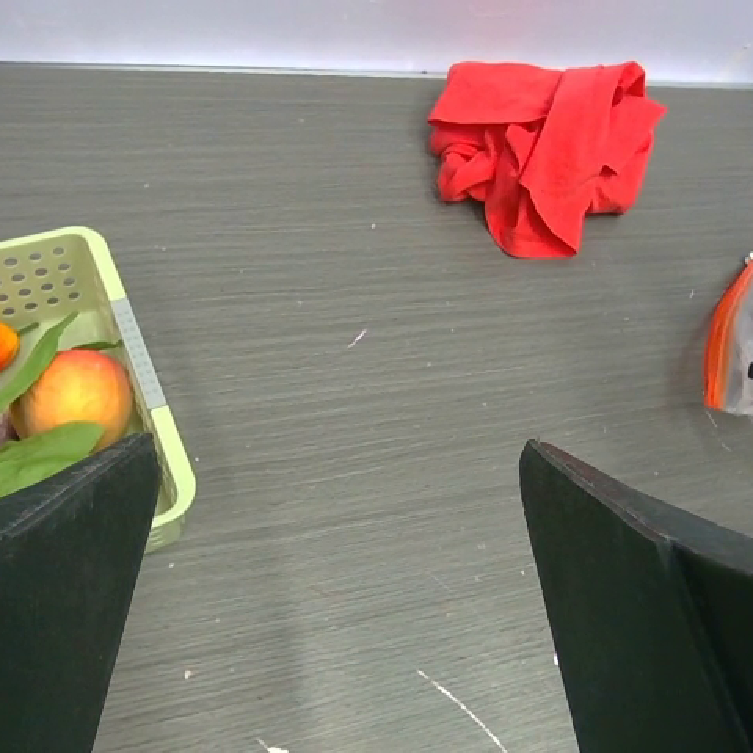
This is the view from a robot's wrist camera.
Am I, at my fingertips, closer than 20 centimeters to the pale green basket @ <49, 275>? no
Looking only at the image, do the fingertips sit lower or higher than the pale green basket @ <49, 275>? lower
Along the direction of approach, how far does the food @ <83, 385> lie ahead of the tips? approx. 0.144 meters
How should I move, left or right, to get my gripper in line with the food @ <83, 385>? left
